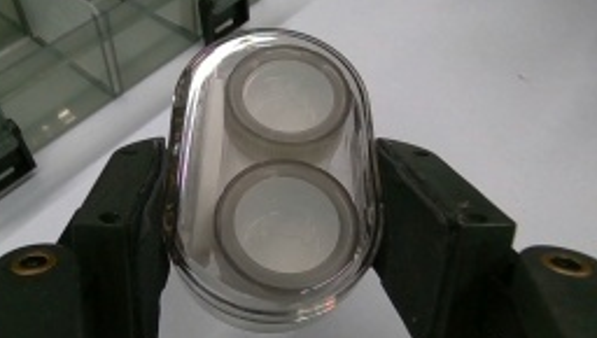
[request] How far does the case at pixel [271, 180] lie from the point of view of this shot?
[reply] ~0.087 m
[request] Quick one: depth of the surface at [355, 15]?
[reply] ~0.254 m
[request] i need the depth for the surface at [103, 210]
[reply] ~0.073 m
[request] Estimate depth: the surface at [290, 152].
[reply] ~0.091 m
[request] Verify: the surface at [248, 122] has smaller depth from the camera than the surface at [383, 92]. Write 1 for yes and 0 for no.
[reply] 1
